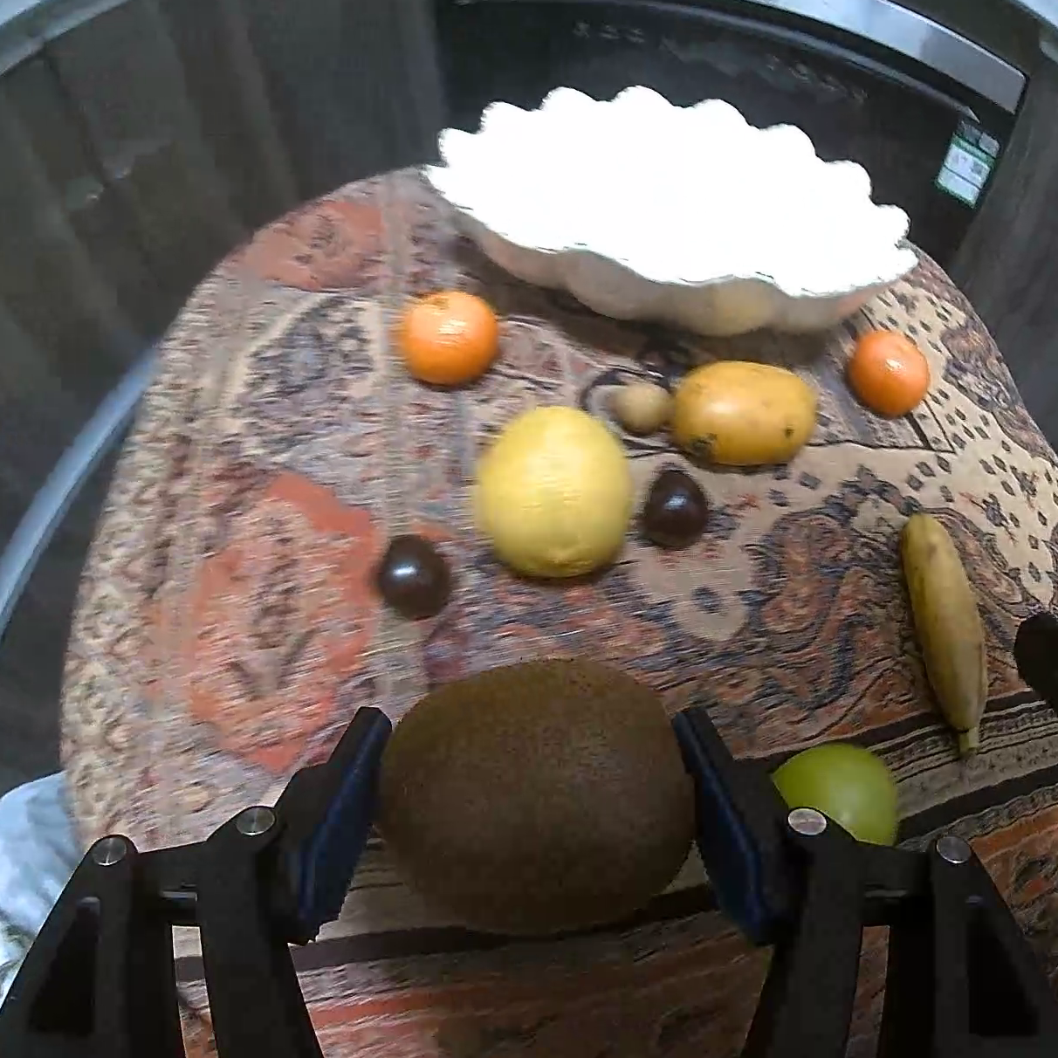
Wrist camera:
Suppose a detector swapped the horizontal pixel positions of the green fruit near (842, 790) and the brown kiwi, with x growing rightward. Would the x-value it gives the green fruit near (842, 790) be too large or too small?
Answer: too small
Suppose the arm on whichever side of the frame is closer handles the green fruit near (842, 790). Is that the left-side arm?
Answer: no
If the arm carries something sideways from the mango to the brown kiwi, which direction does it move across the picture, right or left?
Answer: left
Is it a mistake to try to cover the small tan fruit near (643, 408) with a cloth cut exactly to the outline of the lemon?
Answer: no
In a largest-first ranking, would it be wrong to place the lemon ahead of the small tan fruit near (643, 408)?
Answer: no
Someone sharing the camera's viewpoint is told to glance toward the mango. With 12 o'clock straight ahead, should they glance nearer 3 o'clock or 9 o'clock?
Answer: 3 o'clock
